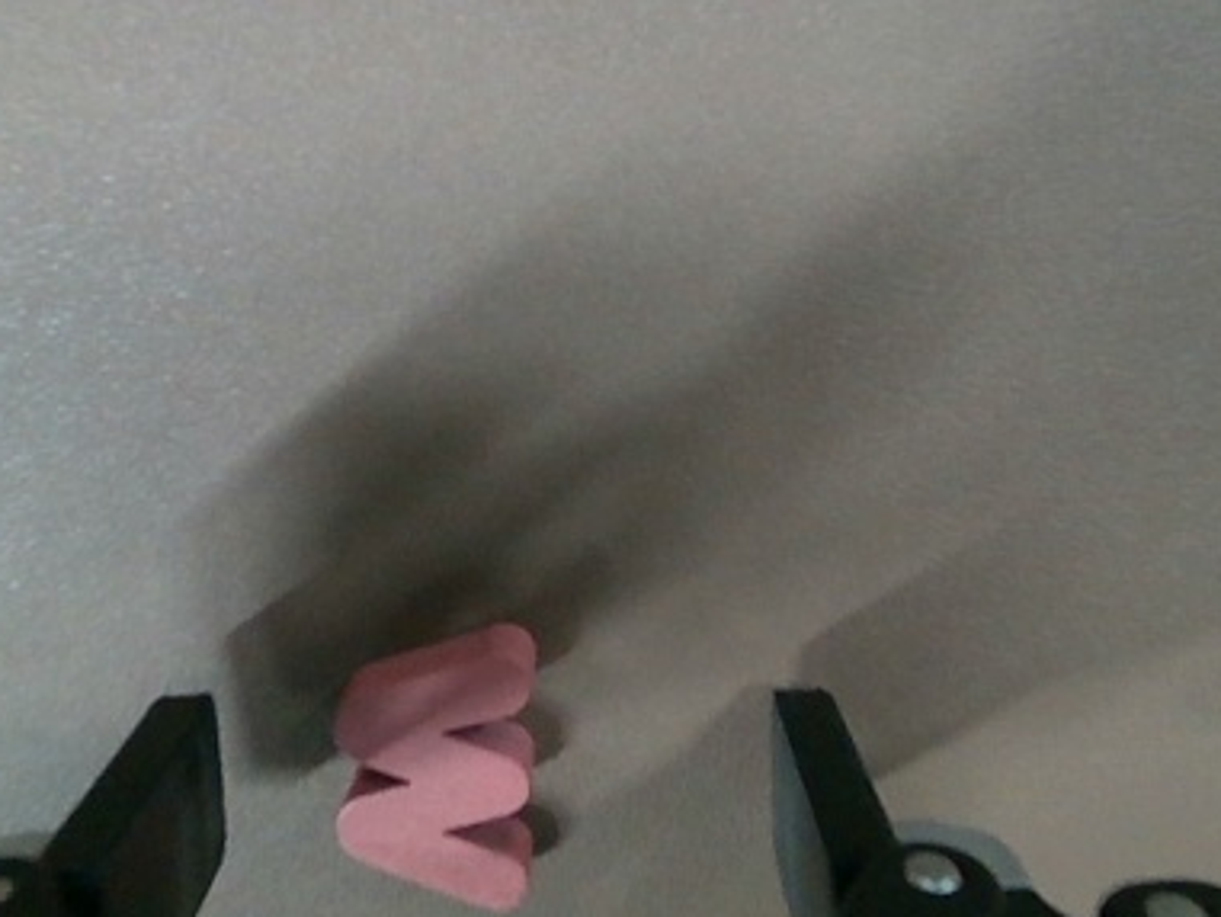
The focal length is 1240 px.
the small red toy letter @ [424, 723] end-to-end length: 3.2 cm.
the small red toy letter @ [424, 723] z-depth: 14.9 cm.
